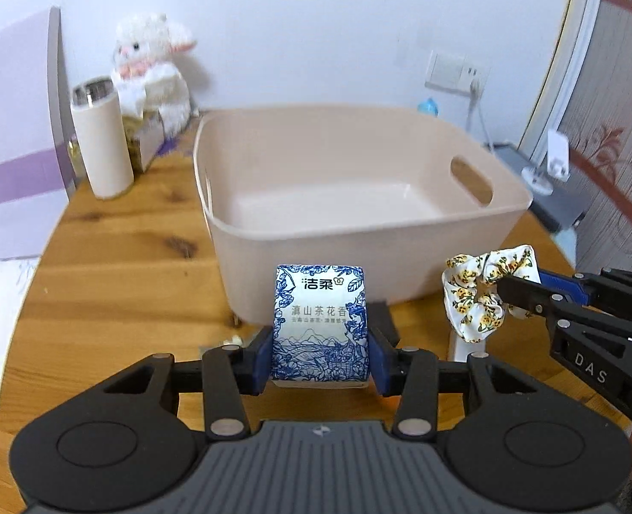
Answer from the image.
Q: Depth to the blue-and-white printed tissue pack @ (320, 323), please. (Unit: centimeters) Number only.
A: 14.1
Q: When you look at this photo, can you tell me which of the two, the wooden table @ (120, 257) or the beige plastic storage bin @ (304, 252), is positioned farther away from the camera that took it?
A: wooden table
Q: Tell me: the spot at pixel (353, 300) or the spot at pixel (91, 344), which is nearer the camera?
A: spot at pixel (353, 300)
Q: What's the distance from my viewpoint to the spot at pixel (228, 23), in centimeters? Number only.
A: 46.5
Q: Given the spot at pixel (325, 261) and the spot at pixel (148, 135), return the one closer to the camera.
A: spot at pixel (325, 261)
